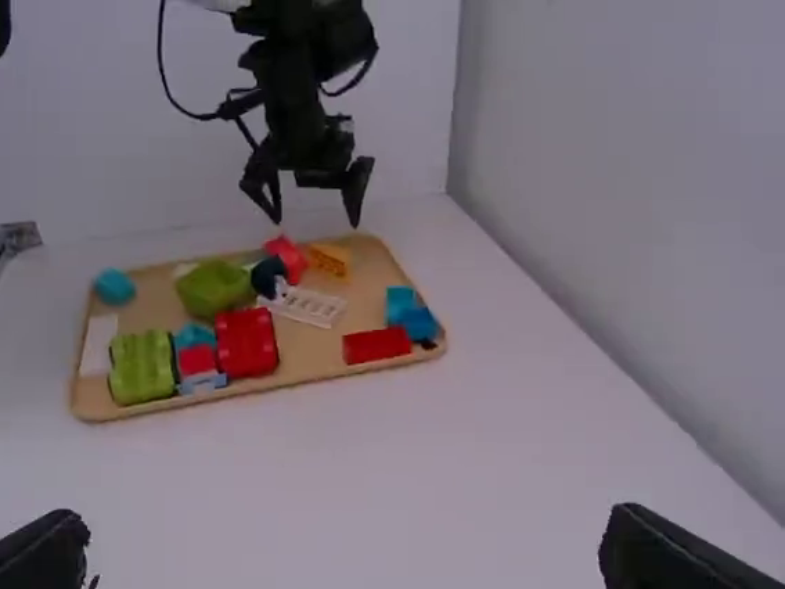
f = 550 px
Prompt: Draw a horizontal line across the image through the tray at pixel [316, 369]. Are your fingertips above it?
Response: no

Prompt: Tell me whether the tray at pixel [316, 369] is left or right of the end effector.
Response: left

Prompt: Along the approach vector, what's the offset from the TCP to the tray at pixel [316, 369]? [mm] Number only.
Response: 404

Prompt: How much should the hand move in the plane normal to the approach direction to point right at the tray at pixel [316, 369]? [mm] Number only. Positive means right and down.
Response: [-30, 191]

